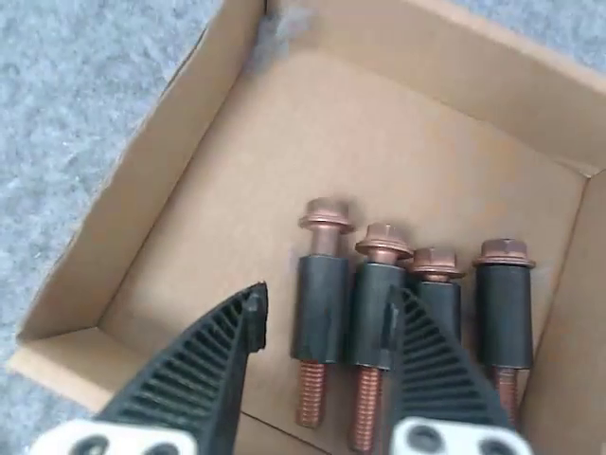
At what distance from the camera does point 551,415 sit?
0.145 m

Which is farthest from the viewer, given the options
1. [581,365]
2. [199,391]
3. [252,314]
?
[581,365]

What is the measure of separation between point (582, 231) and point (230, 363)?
15.3cm

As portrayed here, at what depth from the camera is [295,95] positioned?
183 mm

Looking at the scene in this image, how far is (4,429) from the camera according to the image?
14.2cm

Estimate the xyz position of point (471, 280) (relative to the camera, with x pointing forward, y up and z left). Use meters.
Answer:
(0.173, -0.021, -0.064)

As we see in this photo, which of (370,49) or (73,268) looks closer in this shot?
(73,268)

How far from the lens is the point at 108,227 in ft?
0.459

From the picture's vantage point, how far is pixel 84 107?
176 millimetres

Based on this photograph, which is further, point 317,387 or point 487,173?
point 487,173

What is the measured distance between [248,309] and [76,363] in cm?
5.7

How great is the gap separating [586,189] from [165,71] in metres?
0.187

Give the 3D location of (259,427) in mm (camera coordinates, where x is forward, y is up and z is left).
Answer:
(150, -70, 18)

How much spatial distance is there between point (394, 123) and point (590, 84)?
0.073 m

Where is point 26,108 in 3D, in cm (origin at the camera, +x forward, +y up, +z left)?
(17.4, 4.9, 11.6)

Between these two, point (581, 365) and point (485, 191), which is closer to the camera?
point (581, 365)

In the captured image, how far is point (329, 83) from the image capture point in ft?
0.613

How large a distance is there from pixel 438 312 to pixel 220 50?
12.9 centimetres

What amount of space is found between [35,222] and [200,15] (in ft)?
0.368

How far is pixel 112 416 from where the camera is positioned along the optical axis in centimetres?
7.8

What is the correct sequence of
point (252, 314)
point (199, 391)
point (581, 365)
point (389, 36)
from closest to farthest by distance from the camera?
point (199, 391) → point (252, 314) → point (581, 365) → point (389, 36)

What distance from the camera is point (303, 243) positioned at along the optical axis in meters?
0.167

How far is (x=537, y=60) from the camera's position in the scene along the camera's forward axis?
6.21 inches
